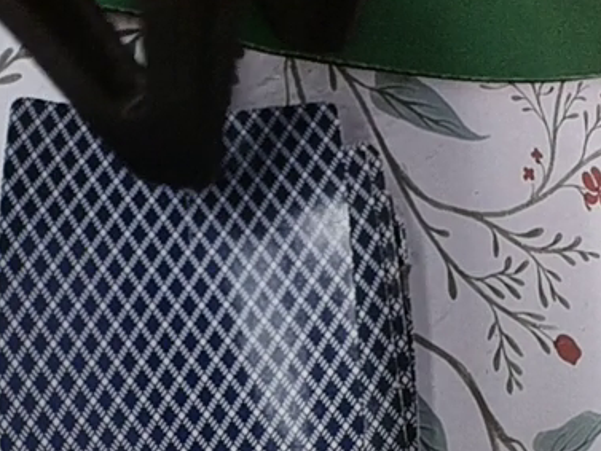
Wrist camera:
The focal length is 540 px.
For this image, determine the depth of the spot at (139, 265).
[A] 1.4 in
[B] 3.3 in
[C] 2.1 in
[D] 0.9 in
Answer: B
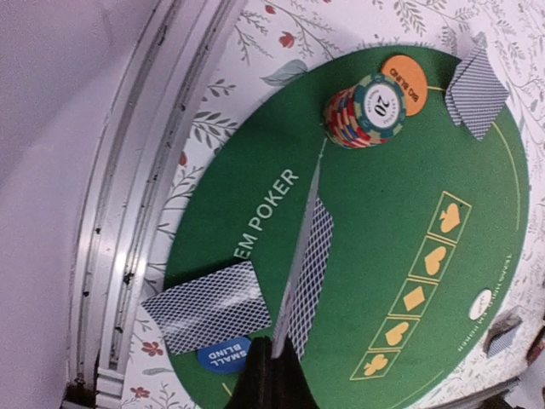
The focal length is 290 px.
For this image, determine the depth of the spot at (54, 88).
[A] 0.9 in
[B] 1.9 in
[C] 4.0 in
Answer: C
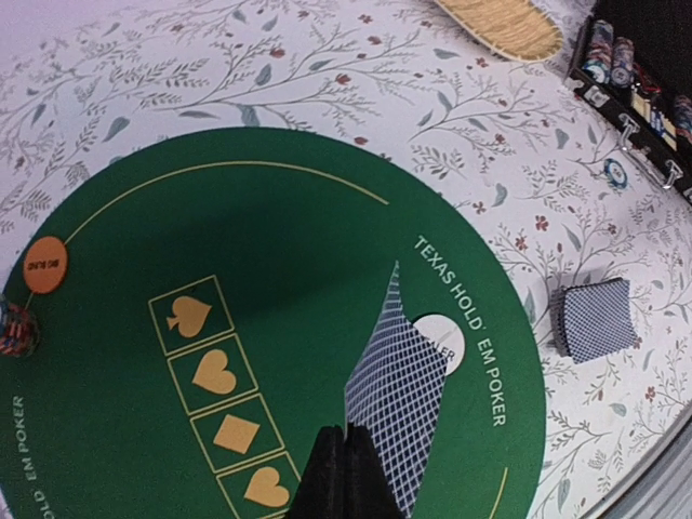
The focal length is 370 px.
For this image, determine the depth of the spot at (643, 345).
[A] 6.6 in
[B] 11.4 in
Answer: B
